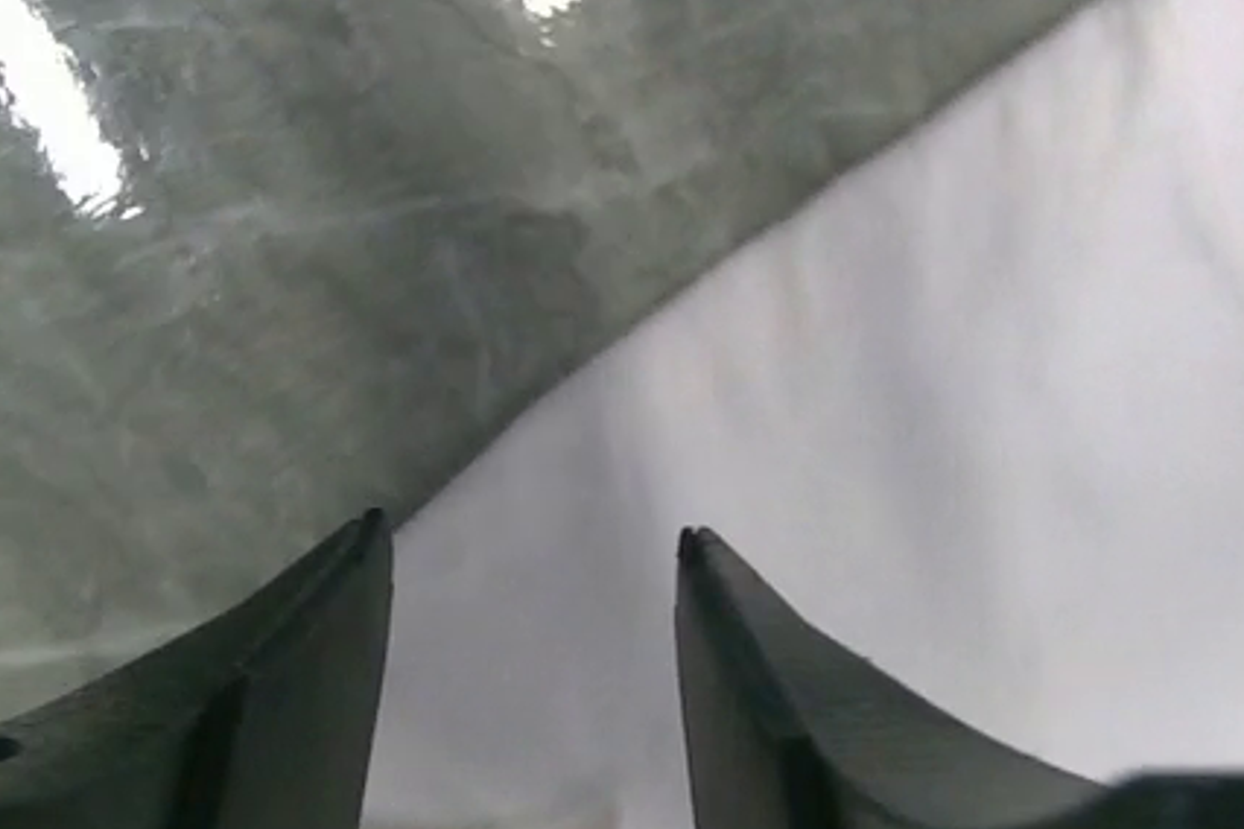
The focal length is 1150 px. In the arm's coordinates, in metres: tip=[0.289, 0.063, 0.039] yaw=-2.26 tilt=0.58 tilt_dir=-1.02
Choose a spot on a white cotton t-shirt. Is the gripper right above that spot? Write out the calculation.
White cotton t-shirt: pixel (1102, 413)
Where the gripper would land: (502, 470)
Error right in the picture ≈ 0.098 m
Error up in the picture ≈ 0.005 m
Picture right, in the arm's axes = (cos(yaw), sin(yaw)) = (cos(-2.26), sin(-2.26)) = (-0.636, -0.772)
Picture up, in the arm's axes = (-sin(yaw), cos(yaw)) = (0.772, -0.636)
Move = error right × picture right + error up × picture up = 0.098 × (-0.636, -0.772) + 0.005 × (0.772, -0.636) = (-0.058, -0.079) m
New position = tip + move = (0.289, 0.063) + (-0.058, -0.079) = (0.231, -0.016) m
Length of the move = √((-0.058)² + (-0.079)²) = 0.098 m
Lined up (within 0.02 m)? 0.098 ≥ 0.02, so no
